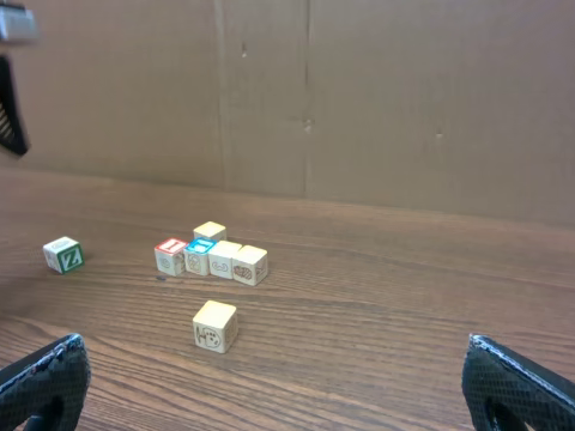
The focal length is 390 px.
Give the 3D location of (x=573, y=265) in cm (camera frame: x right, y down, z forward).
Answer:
(33.6, 5.9, 46.6)

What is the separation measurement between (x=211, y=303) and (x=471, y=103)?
42.4 centimetres

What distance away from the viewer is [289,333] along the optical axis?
1.194 ft

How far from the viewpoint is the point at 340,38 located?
53.5 centimetres

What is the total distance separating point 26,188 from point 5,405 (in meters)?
0.781

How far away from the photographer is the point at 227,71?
0.600 meters

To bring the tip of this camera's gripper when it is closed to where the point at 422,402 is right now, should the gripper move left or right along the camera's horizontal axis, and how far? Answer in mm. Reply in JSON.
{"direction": "right", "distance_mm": 106}

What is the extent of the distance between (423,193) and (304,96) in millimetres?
229

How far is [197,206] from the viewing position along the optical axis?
62.5 cm

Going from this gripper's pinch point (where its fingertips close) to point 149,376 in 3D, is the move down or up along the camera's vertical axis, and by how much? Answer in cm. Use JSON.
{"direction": "down", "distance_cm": 10.0}

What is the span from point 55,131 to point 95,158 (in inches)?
3.98

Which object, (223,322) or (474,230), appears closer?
(223,322)

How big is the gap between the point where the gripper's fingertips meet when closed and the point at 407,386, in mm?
259

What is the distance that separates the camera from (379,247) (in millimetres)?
507

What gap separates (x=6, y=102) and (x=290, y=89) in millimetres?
377

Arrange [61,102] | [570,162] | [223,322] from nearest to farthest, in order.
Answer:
[223,322]
[570,162]
[61,102]

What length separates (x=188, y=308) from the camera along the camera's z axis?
1.305 ft

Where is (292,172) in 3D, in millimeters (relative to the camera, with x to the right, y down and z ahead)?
(8, -69, 636)

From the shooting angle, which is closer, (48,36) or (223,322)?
(223,322)

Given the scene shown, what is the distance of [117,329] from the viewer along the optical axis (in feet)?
1.207

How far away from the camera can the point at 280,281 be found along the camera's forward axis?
0.439 meters

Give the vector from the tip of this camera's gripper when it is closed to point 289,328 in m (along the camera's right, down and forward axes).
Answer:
(0.005, 0.073, 0.276)

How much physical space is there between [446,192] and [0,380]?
1.935 feet

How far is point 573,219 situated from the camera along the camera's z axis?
54.7 cm

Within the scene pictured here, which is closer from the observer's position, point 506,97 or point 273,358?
point 273,358

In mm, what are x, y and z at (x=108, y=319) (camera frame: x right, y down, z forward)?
(-179, 103, 380)

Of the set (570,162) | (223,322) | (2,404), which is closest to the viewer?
(2,404)
